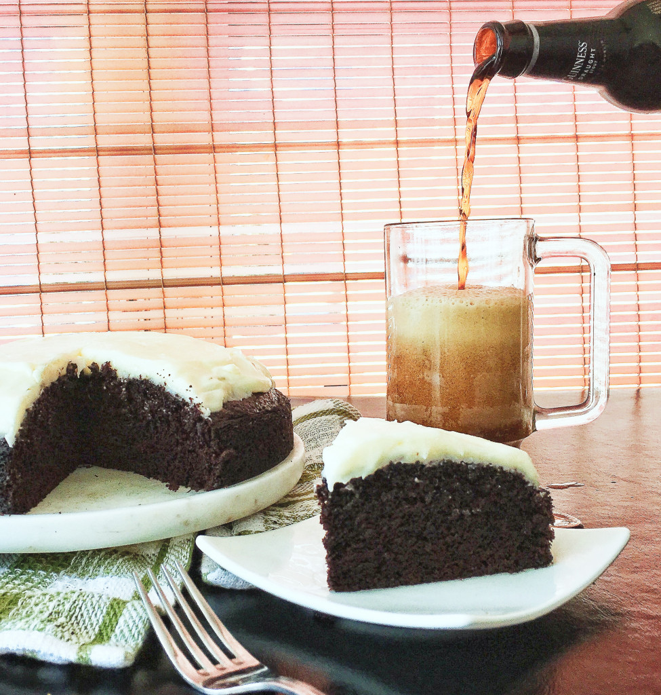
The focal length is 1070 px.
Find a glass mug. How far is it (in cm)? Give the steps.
Location: (479, 326)
Opposite edges: (425, 222), (533, 431)
Size in pixels = sqrt((533 - 425)^2 + (431 - 222)^2) = 235 px
True size: about 12.7 cm
Distance = focal length * true size / size in pixels = 1070 * 12.7 / 235 = 57.8 cm
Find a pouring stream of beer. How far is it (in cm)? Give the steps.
Location: (469, 157)
Opposite edges: (459, 288), (486, 59)
Size in pixels = sqrt((486 - 459)^2 + (288 - 59)^2) = 231 px
True size: about 13.7 cm
Distance = focal length * true size / size in pixels = 1070 * 13.7 / 231 = 63.5 cm
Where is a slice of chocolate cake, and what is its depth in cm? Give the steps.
Location: (427, 508)
Opposite edges: (318, 499), (552, 516)
Size in pixels = sqrt((552 - 318)^2 + (516 - 499)^2) = 235 px
True size: about 10.2 cm
Distance = focal length * true size / size in pixels = 1070 * 10.2 / 235 = 46.4 cm
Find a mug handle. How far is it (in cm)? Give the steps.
Location: (596, 330)
Opposite edges: (581, 238), (582, 423)
Size in pixels = sqrt((582 - 581)^2 + (423 - 238)^2) = 185 px
True size: about 10.6 cm
Distance = focal length * true size / size in pixels = 1070 * 10.6 / 185 = 61.3 cm
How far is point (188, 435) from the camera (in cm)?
61.8
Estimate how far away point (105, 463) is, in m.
0.682
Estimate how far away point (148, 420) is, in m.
0.655
